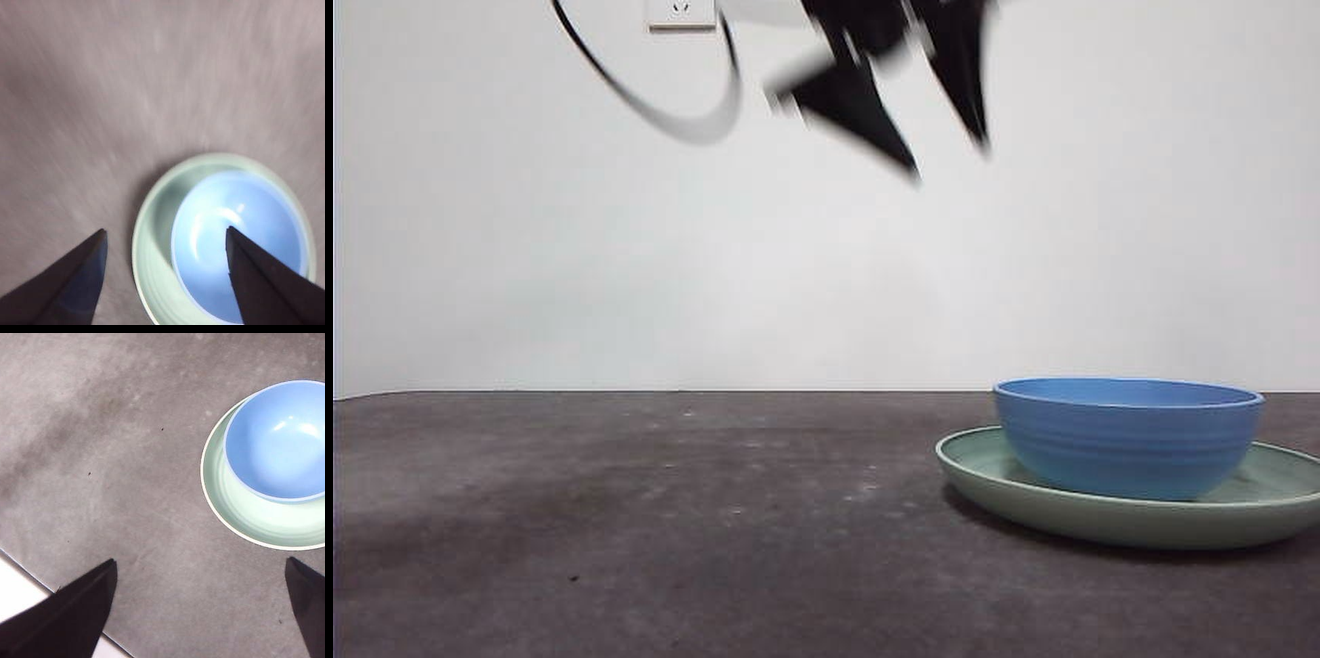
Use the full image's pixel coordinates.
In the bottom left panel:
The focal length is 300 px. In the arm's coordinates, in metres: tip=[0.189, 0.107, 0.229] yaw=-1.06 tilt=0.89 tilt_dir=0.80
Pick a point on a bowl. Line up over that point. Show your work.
Bowl: pixel (295, 437)
Spot straight below the gripper: (271, 616)
Offset right in the image ≈ 0.049 m
Offset up in the image ≈ 0.195 m
Image right, in the arm's axes = (cos(yaw), sin(yaw)) = (cos(-1.06), sin(-1.06)) = (0.489, -0.872)
Image up, in the arm's axes = (-sin(yaw), cos(yaw)) = (0.872, 0.489)
Move = offset right × image right + offset up × image up = 0.049 × (0.489, -0.872) + 0.195 × (0.872, 0.489) = (0.194, 0.053) m
Goal = tip + move = (0.189, 0.107) + (0.194, 0.053) = (0.383, 0.160) m
Length of the move = √(0.194² + 0.053²) = 0.201 m
Already lined up (within 0.02 m)? 0.201 ≥ 0.02, so no
